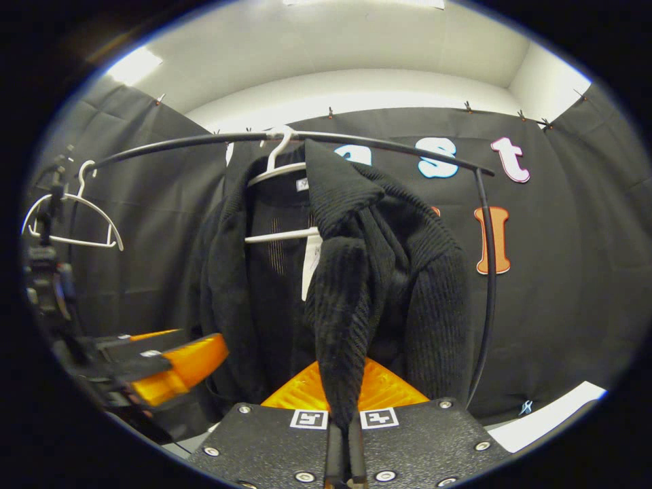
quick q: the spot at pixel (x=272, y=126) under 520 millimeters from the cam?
no
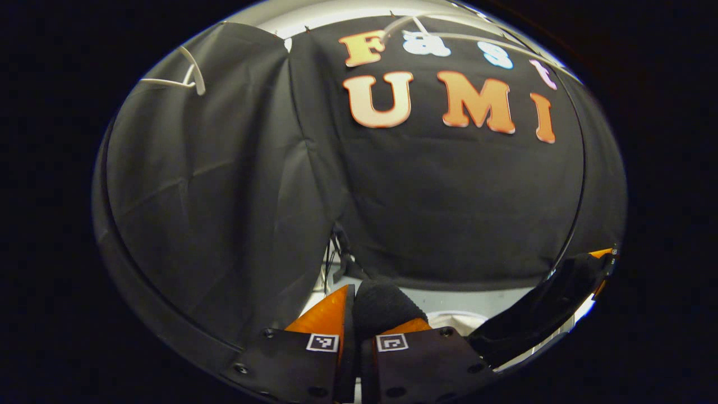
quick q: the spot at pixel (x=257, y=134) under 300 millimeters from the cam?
no
